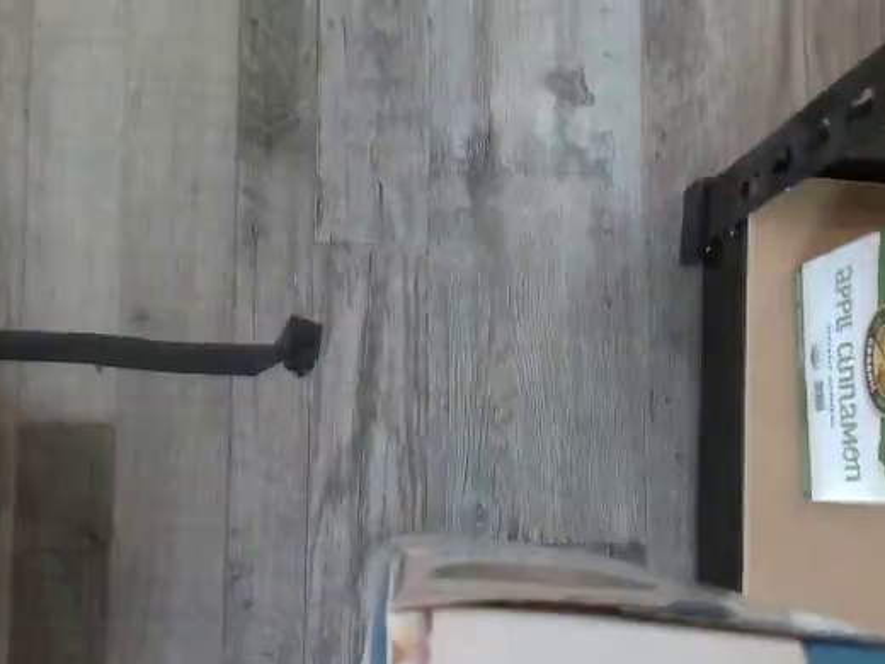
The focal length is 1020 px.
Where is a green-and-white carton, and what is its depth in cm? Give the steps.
Position in the image: (856, 288)
Opposite edges: (855, 240), (855, 501)
Span in the image = 501 - 240 = 261 px
True span: about 12.2 cm
Distance from the camera = focal length * true span / span in the image = 1020 * 12.2 / 261 = 47.7 cm
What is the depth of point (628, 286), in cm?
62.5
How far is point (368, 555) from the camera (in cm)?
60.1
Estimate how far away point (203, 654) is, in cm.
59.2
